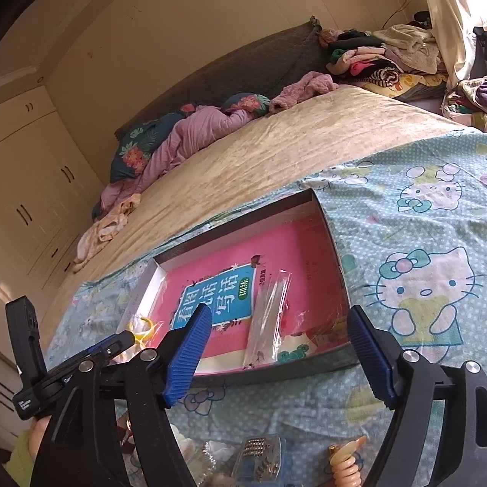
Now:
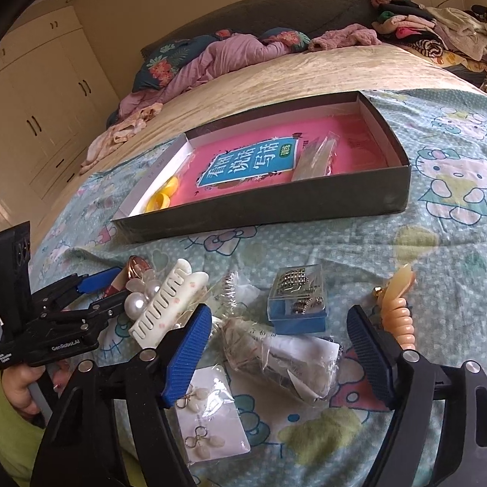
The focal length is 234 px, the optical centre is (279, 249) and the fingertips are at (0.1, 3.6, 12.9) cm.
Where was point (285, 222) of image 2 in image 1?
[249, 383]
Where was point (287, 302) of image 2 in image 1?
[255, 459]
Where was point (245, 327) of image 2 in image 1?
[224, 481]
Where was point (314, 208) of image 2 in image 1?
[272, 371]
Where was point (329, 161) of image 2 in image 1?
[279, 319]
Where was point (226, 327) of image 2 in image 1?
[211, 482]
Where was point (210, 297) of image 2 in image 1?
[194, 459]
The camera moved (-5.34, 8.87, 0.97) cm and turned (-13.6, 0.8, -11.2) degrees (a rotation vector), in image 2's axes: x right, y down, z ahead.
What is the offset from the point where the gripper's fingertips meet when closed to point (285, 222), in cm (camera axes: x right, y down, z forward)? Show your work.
Match in image 1: (249, 383)
Lens distortion: too large to triangulate
Estimated depth ≈ 19.2 cm
Right of the camera = (x - centre x) × depth / focal length = (285 - 279) × 19.2 / 234 = 0.5 cm
Down from the camera = (y - centre y) × depth / focal length = (222 - 249) × 19.2 / 234 = -2.2 cm
Offset = (right, down, depth) - fingertips = (0.5, -2.2, 19.2) - (0.1, 3.6, 12.9) = (0.4, -5.8, 6.3) cm
Between the fingers? no
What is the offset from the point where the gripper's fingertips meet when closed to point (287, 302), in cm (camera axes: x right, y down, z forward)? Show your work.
Match in image 1: (255, 459)
Lens distortion: too large to triangulate
Estimated depth ≈ 12.9 cm
Right of the camera = (x - centre x) × depth / focal length = (287 - 279) × 12.9 / 234 = 0.4 cm
Down from the camera = (y - centre y) × depth / focal length = (302 - 249) × 12.9 / 234 = 2.9 cm
Offset = (right, down, depth) - fingertips = (0.4, 2.9, 12.9) - (0.1, 3.6, 12.9) = (0.3, -0.7, 0.0) cm
Between the fingers? yes
